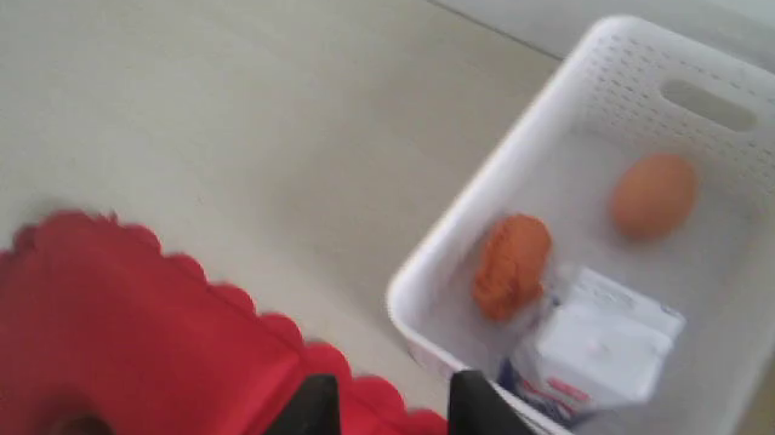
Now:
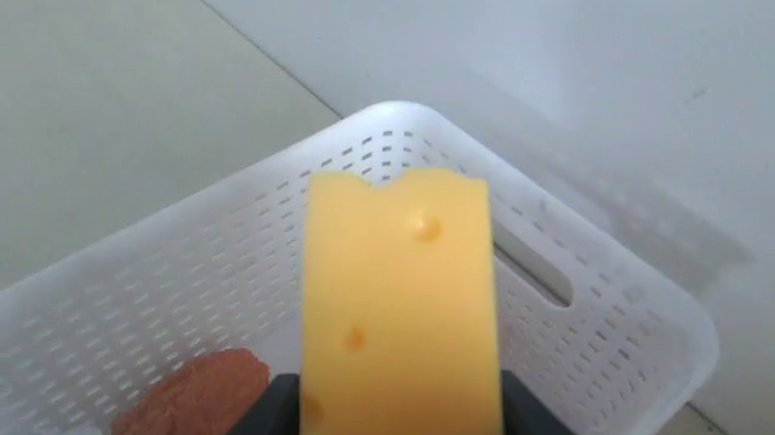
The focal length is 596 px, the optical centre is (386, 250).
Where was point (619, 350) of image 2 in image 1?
out of view
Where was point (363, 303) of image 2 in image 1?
out of view
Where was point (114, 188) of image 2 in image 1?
[340, 118]
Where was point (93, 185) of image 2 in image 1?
[323, 120]
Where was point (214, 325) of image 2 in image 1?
[500, 200]
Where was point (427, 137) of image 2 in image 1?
[632, 38]
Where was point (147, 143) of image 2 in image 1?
[341, 75]
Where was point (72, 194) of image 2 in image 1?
[311, 130]
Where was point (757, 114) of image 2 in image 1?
out of view
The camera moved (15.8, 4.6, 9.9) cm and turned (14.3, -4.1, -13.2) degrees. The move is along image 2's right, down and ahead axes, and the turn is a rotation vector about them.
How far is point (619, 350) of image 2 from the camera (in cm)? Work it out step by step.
In image 1: out of view, so can't triangulate
Depth ≈ 20.5 cm
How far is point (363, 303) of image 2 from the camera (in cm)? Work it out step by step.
In image 1: out of view, so can't triangulate
Depth ≈ 9.7 cm
